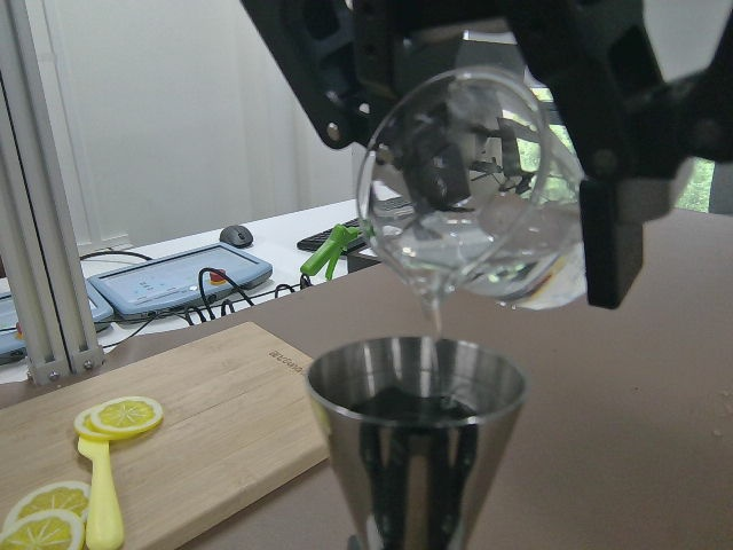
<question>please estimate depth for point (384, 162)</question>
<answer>Estimated at 0.178 m.</answer>
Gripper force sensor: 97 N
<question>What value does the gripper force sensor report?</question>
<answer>The gripper force sensor reports 97 N.</answer>
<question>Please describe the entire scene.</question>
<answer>In the foreground, a clear vessel held by a dark gripper pours liquid into a shiny metal cup above a brown surface. To the left, a wooden cutting board holds lemon slices and a yellow utensil beside a vertical metal post. Behind these, a white table bears light blue devices with screens, cables, a computer mouse and a keyboard.</answer>
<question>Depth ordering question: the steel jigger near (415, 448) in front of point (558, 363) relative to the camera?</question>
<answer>yes</answer>
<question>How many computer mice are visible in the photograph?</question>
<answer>One computer mouse is visible.</answer>
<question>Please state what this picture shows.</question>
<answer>The picture shows a dark gripper tilting a clear vessel so that liquid pours into a metal cup.</answer>
